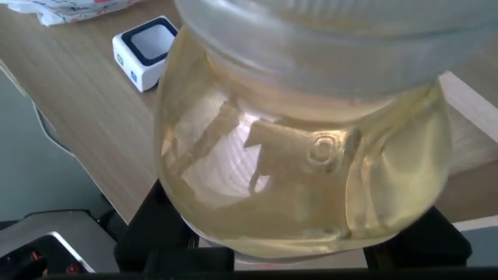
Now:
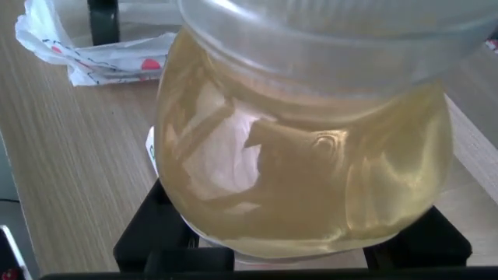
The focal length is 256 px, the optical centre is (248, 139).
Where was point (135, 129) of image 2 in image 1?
[102, 50]
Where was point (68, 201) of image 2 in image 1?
[67, 100]
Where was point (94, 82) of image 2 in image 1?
[61, 19]
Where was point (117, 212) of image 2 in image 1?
[104, 103]
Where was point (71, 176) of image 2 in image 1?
[65, 85]
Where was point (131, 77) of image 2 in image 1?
[89, 12]
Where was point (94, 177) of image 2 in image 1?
[82, 84]
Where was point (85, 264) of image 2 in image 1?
[91, 134]
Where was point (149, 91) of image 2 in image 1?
[108, 22]
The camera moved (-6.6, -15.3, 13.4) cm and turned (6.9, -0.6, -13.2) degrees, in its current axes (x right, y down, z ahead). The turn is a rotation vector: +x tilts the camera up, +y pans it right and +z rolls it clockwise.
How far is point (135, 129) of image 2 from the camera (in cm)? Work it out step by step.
Same point in image 1: (102, 50)
Lens distortion: small
Corrected for the turn = (102, 50) rotated by (-6.9, 0.6, 13.2) degrees = (131, 55)
Disparity in y = 55 - 129 = -74 px
Pixels from centre = 55 - 139 = -84 px
Depth = (focal length * move down - pixels from centre * move ahead) / disparity = (256 * (-15.3) - (-84) * 13.4) / (-74) = (-3916.8 - (-1125.6)) / (-74) = -2791.2 / (-74) = 37.7 cm
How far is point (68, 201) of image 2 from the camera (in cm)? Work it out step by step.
Same point in image 1: (67, 100)
Lens distortion: small
Corrected for the turn = (67, 100) rotated by (-6.9, 0.6, 13.2) degrees = (84, 92)
Disparity in y = 92 - 201 = -109 px
Pixels from centre = 92 - 139 = -47 px
Depth = (focal length * move down - pixels from centre * move ahead) / disparity = (256 * (-15.3) - (-47) * 13.4) / (-109) = (-3916.8 - (-629.8)) / (-109) = -3287 / (-109) = 30.2 cm
